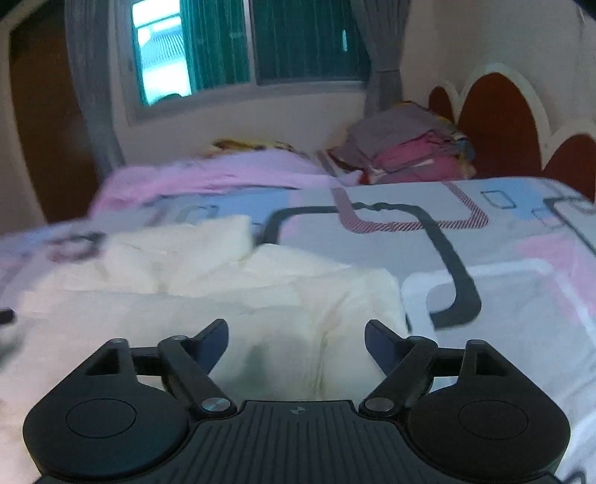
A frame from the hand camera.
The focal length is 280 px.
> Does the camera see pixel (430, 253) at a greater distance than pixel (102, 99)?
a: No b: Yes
a
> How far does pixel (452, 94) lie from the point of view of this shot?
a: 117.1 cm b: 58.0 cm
a
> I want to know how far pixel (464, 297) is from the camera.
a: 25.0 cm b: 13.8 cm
a
